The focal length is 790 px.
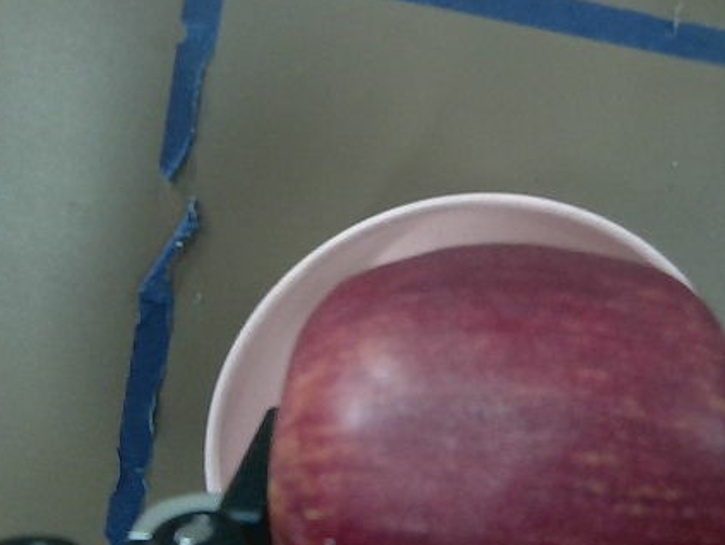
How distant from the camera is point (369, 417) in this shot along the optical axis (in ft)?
0.366

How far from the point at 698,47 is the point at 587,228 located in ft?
0.190

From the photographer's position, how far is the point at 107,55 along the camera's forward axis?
0.677ft

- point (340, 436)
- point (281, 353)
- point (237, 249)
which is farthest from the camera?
point (237, 249)

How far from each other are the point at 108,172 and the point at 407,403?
13.0 centimetres

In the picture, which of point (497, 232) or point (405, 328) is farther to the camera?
point (497, 232)

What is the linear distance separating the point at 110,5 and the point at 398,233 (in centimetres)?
9.4

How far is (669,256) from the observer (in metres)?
0.208

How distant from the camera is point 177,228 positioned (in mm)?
211

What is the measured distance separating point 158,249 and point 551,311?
126 millimetres

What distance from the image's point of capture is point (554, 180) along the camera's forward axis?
8.14 inches

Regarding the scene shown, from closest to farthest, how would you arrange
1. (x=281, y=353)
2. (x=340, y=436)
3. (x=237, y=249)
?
(x=340, y=436)
(x=281, y=353)
(x=237, y=249)

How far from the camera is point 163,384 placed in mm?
217

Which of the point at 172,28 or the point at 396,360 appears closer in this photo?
the point at 396,360

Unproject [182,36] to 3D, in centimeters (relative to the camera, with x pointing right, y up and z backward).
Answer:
(-4.6, 6.0, -20.5)

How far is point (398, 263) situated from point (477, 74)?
0.295 feet

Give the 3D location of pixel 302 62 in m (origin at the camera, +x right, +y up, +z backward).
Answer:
(-0.015, 0.054, -0.205)

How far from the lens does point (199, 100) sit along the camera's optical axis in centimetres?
20.7

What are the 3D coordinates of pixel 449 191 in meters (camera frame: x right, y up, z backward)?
(0.023, 0.022, -0.208)

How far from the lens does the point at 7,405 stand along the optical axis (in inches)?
8.61

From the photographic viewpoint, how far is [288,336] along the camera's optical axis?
0.626 ft

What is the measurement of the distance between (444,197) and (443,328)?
0.315ft

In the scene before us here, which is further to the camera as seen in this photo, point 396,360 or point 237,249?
point 237,249
